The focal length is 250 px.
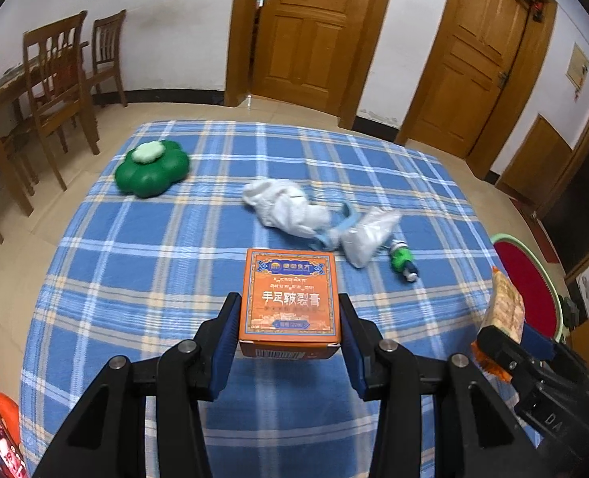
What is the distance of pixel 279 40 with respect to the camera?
4.756 feet

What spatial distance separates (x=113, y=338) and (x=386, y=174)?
379mm

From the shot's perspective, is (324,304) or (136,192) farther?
(136,192)

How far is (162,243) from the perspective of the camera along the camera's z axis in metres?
0.205

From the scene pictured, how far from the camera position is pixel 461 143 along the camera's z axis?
176.5 cm

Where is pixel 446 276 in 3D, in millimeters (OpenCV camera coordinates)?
(167, 42, 233)

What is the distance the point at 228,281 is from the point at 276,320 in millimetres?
104

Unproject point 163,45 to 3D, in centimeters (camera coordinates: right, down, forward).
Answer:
(-98.9, -146.2, 123.8)

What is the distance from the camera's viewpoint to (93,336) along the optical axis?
137 mm

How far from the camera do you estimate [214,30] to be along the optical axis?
1180 millimetres

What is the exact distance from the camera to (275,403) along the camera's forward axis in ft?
0.461

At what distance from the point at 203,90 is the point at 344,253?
6.256 ft

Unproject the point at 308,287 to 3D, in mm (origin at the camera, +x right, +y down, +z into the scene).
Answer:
(6, 22, 111)

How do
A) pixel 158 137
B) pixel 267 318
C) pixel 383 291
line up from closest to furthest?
1. pixel 267 318
2. pixel 383 291
3. pixel 158 137

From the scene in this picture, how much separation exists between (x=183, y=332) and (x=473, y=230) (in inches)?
14.96

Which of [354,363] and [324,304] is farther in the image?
[324,304]

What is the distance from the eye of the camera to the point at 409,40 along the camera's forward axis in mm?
1073

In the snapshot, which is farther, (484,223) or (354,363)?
(484,223)

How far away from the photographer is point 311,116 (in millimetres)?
1711

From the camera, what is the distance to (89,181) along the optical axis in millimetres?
975

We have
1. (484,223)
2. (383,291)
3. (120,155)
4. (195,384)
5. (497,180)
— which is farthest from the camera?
(497,180)

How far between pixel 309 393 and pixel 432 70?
1.883 metres

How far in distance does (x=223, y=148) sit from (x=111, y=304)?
0.800 ft
